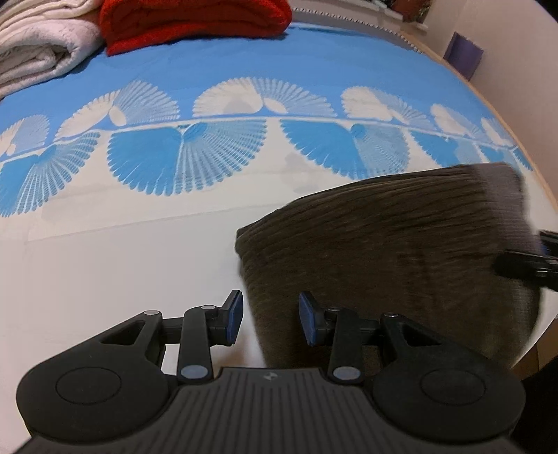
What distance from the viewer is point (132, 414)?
4.0 centimetres

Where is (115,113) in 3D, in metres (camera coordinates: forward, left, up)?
(0.397, 0.304, 0.231)

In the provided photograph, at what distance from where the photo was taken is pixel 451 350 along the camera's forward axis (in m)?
0.060

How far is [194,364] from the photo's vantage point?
0.063 meters

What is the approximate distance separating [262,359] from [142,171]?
30.0cm

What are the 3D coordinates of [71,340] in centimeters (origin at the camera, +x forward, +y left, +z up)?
(21.7, 23.6, -12.5)

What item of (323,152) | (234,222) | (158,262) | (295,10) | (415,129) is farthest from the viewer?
(295,10)

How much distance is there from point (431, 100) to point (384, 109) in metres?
0.282

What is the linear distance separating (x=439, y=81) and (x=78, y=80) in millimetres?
1228

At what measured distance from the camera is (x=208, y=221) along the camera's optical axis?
1.046 feet

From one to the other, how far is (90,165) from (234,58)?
44.0 centimetres

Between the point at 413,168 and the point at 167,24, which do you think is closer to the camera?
the point at 413,168

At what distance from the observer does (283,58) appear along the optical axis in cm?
57.5

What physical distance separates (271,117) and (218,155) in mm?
136

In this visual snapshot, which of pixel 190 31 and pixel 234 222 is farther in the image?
pixel 190 31

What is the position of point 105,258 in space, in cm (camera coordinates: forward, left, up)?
(27.4, 20.7, -3.1)

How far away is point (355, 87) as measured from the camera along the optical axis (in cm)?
55.0

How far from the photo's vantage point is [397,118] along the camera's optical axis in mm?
510

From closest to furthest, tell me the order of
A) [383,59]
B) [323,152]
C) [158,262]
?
1. [158,262]
2. [323,152]
3. [383,59]

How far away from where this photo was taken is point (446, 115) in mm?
594

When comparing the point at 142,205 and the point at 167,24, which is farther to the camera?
the point at 167,24

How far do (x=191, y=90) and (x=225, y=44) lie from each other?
28.1cm

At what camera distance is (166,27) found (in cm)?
52.1
